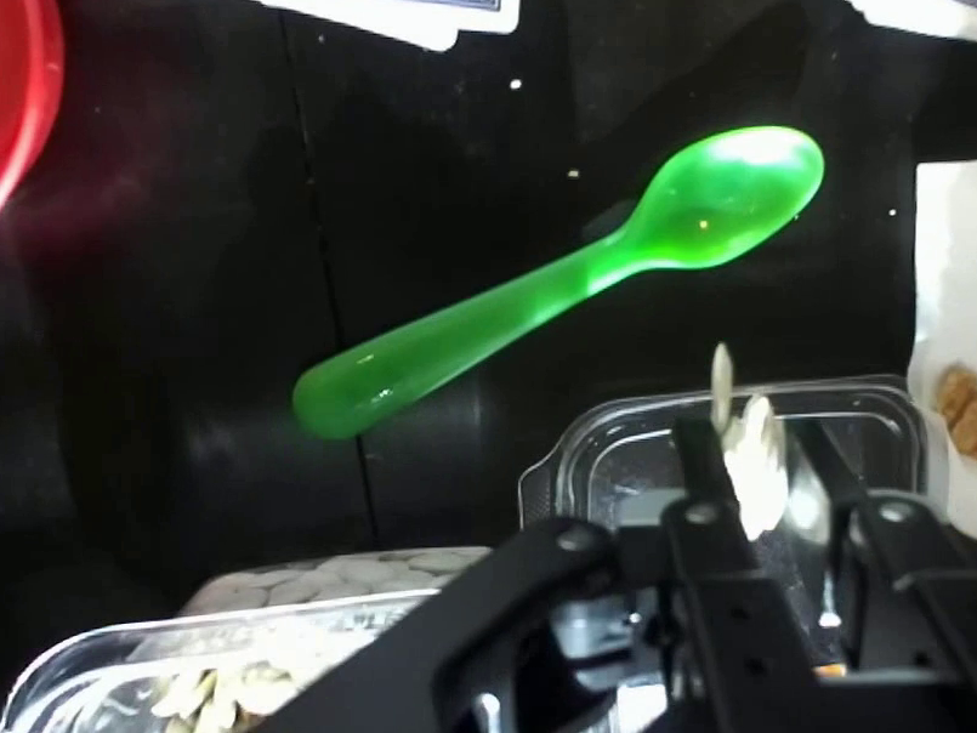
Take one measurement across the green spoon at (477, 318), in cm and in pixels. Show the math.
Actual size ≈ 15.9 cm
Opposite edges: (294, 410), (818, 149)
Size in the image = √((818 - 294)² + (410 - 149)²) = 585 px
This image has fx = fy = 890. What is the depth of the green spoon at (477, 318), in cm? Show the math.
Depth = focal length · actual size / size in the image = 890 · 15.9 / 585 = 24.2 cm
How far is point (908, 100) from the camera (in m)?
0.251
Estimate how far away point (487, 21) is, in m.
0.227
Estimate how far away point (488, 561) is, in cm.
11.5
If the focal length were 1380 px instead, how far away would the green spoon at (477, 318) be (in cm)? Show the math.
Depth = focal length · actual size / size in the image = 1380 · 15.9 / 585 = 37.5 cm
